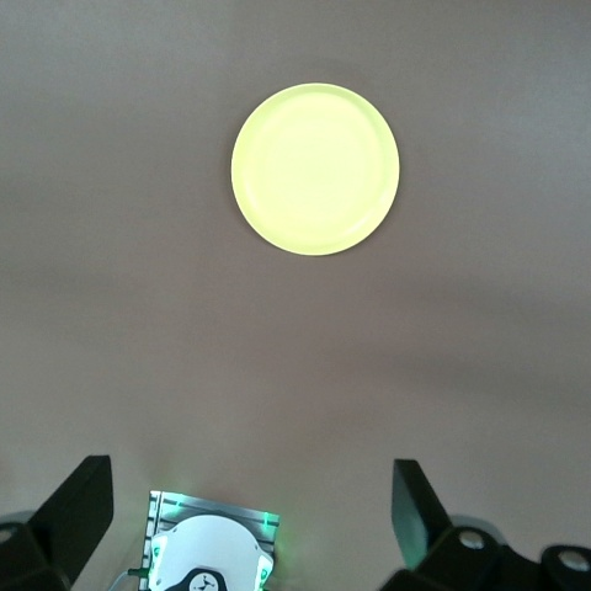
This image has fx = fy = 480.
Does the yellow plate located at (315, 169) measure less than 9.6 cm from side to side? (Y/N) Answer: N
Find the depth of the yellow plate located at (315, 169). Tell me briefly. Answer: Maybe 53.9 cm.
